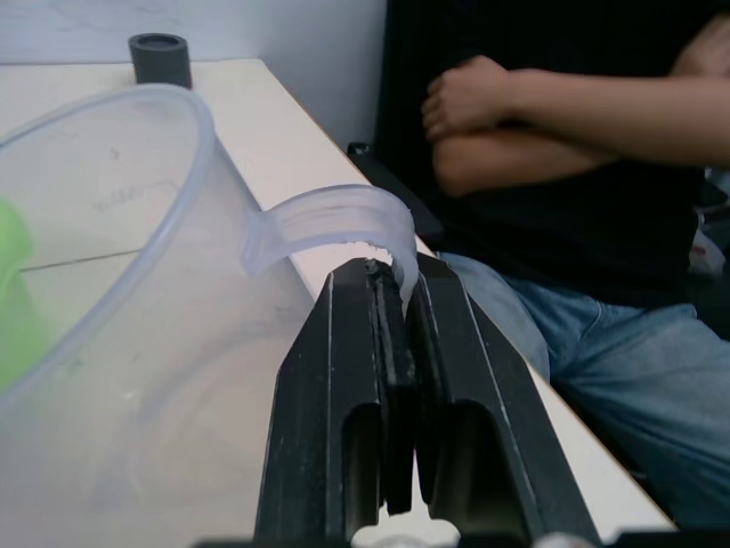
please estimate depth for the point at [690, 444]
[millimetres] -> 534 millimetres
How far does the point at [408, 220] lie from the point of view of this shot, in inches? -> 3.5 inches
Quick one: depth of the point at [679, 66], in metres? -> 0.516 metres
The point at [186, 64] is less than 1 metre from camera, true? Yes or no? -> yes
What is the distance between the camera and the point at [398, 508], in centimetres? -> 6.7 centimetres
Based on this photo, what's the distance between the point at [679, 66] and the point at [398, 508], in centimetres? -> 64.1 centimetres
